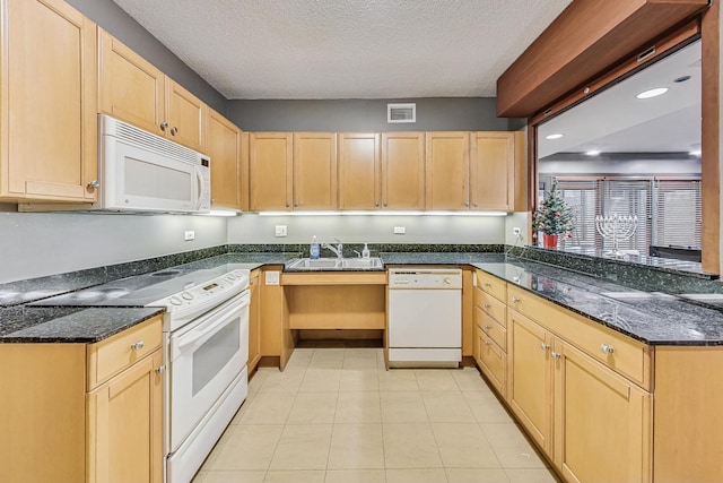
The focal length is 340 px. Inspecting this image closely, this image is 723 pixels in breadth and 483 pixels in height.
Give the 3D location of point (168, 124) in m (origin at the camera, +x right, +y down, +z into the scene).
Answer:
(-1.16, -0.70, 2.06)

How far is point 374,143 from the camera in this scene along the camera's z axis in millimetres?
3264

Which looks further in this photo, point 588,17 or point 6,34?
point 588,17

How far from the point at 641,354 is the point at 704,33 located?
4.72 feet

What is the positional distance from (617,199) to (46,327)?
3.95 meters

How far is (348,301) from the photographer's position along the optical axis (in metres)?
3.27

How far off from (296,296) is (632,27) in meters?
2.96

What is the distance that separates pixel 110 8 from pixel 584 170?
416 centimetres

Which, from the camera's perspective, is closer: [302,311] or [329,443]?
[329,443]

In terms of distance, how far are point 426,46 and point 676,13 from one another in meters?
1.38

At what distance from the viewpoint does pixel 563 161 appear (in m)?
3.33

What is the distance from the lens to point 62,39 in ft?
4.47

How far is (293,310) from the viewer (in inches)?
128

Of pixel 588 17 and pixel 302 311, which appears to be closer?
pixel 588 17

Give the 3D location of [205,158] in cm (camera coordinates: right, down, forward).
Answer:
(-111, -58, 241)

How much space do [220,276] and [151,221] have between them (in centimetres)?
71

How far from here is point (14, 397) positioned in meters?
1.10

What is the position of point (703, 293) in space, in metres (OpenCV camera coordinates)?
(1.50, 0.23, 1.50)

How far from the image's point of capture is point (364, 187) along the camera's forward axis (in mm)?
3281

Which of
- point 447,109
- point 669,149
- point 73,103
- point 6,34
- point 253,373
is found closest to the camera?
point 6,34

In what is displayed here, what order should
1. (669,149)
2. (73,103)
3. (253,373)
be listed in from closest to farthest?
1. (73,103)
2. (669,149)
3. (253,373)

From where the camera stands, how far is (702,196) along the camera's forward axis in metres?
1.52

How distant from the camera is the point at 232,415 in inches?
84.9
